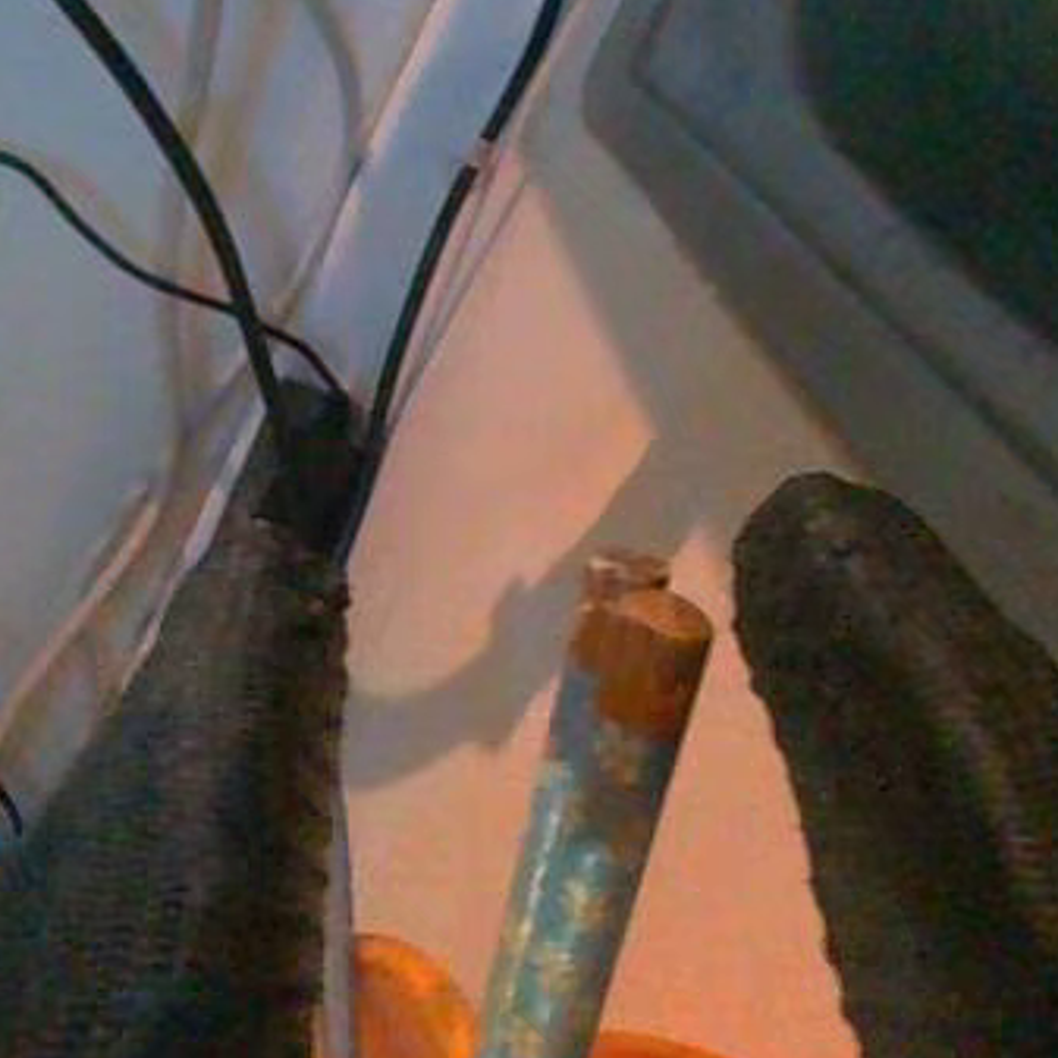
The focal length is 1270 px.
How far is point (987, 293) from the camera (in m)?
0.205
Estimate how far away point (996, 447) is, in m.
0.181
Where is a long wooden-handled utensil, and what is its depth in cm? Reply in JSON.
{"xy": [569, 930], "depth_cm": 10.8}
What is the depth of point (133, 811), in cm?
6.7
